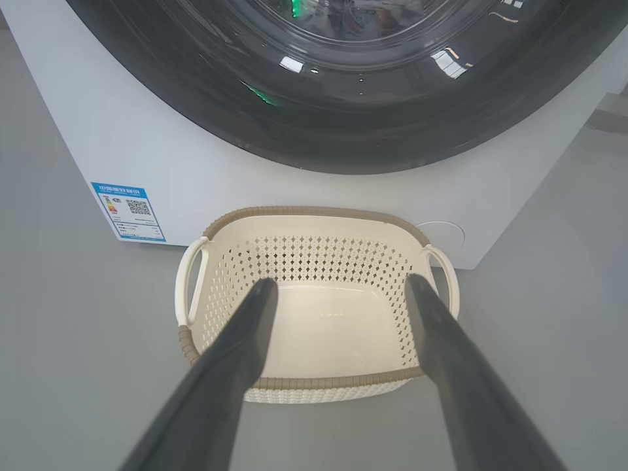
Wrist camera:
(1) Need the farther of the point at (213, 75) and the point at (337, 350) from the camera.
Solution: The point at (337, 350).
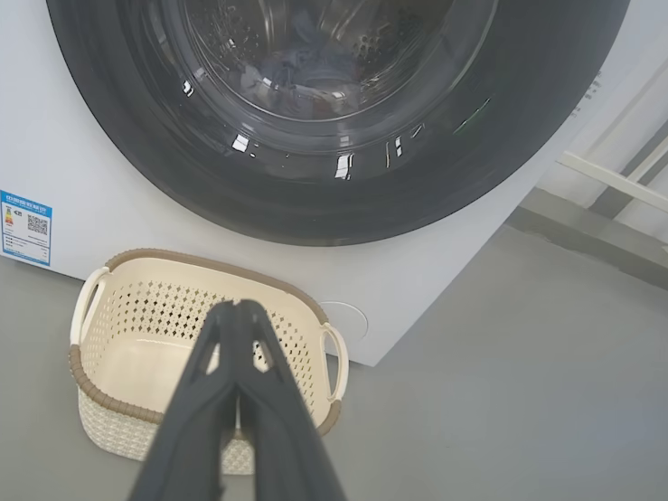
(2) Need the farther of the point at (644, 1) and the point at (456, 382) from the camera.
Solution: The point at (456, 382).
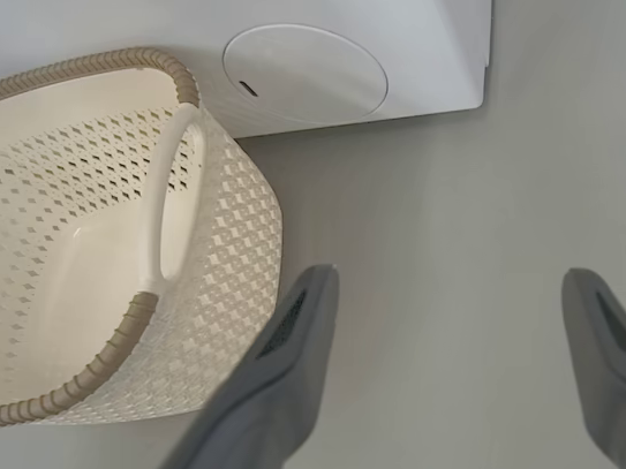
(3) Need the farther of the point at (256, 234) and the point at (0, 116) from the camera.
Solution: The point at (0, 116).
